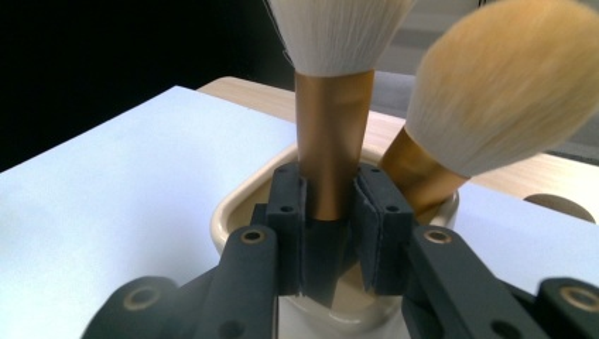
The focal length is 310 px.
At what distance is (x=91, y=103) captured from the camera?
893 millimetres

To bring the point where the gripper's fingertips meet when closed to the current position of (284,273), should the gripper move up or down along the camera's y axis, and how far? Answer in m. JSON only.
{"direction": "down", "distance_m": 0.019}

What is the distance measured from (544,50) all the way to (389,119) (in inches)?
12.90

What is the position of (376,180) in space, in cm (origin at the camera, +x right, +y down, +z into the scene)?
(2.2, 0.3, 8.8)

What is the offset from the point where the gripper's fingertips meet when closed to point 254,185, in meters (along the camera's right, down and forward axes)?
(-0.029, 0.001, 0.029)

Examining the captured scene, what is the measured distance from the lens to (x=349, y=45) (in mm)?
69

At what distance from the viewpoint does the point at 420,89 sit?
0.097 m

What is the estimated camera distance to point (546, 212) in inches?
9.21

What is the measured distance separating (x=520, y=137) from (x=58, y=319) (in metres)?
0.296

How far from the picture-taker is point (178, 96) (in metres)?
0.500

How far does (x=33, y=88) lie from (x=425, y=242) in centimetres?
106.0

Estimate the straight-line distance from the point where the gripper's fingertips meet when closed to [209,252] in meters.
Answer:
0.170

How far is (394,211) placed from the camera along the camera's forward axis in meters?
0.074

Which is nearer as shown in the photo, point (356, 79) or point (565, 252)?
point (356, 79)

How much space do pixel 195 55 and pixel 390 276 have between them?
1074 mm

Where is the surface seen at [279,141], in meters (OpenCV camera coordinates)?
(-0.023, -0.031, 0.357)

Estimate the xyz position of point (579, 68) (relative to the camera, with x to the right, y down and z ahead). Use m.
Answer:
(0.068, -0.024, 0.074)

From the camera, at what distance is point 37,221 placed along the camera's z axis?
1.011 feet

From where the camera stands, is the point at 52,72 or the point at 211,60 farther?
the point at 211,60

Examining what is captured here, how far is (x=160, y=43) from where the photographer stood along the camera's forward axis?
926mm

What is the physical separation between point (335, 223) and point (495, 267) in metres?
0.178

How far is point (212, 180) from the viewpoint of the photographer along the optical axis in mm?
321

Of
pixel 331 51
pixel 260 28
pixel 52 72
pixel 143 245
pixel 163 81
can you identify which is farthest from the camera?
pixel 260 28

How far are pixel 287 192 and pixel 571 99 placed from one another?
7.5cm

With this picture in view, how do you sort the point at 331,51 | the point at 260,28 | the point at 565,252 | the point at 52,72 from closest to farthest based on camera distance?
1. the point at 331,51
2. the point at 565,252
3. the point at 52,72
4. the point at 260,28

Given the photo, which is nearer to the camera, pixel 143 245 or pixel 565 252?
pixel 565 252

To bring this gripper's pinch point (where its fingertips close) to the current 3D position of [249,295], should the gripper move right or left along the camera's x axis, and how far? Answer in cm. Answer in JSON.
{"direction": "left", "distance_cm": 1.7}
